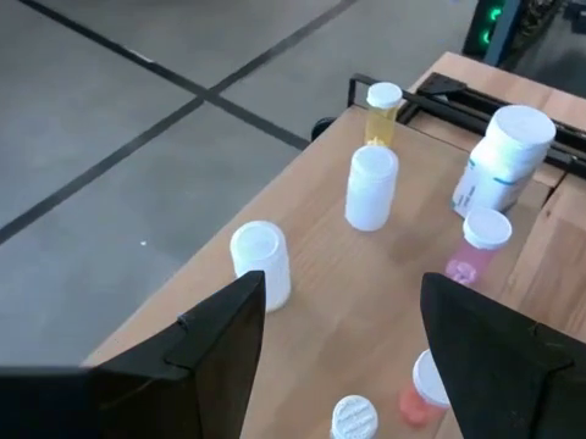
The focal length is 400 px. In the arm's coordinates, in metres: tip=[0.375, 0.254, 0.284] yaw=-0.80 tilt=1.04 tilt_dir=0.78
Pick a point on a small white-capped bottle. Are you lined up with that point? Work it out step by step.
Small white-capped bottle: at (354, 415)
Spot straight below the gripper: (338, 420)
Offset right in the image ≈ 0.004 m
Offset up in the image ≈ -0.014 m
Image right, in the arm's axes = (cos(yaw), sin(yaw)) = (cos(-0.80), sin(-0.80)) = (0.697, -0.717)
Image up, in the arm's axes = (-sin(yaw), cos(yaw)) = (0.717, 0.697)
Move = offset right × image right + offset up × image up = 0.004 × (0.697, -0.717) + (-0.014) × (0.717, 0.697) = (-0.007, -0.013) m
Goal = tip + move = (0.375, 0.254) + (-0.007, -0.013) = (0.368, 0.241) m
Length of the move = √((-0.007)² + (-0.013)²) = 0.015 m
Lined up (within 0.02 m)? 0.015 < 0.02, so yes
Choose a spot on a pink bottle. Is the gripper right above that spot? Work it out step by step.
Pink bottle: at (487, 229)
Spot straight below the gripper: (338, 420)
Offset right in the image ≈ 0.089 m
Offset up in the image ≈ 0.088 m
Image right, in the arm's axes = (cos(yaw), sin(yaw)) = (cos(-0.80), sin(-0.80)) = (0.697, -0.717)
Image up, in the arm's axes = (-sin(yaw), cos(yaw)) = (0.717, 0.697)
Move = offset right × image right + offset up × image up = 0.089 × (0.697, -0.717) + 0.088 × (0.717, 0.697) = (0.125, -0.002) m
Goal = tip + move = (0.375, 0.254) + (0.125, -0.002) = (0.500, 0.252) m
Length of the move = √(0.125² + (-0.002)²) = 0.125 m
Lined up (within 0.02 m)? 0.125 ≥ 0.02, so no
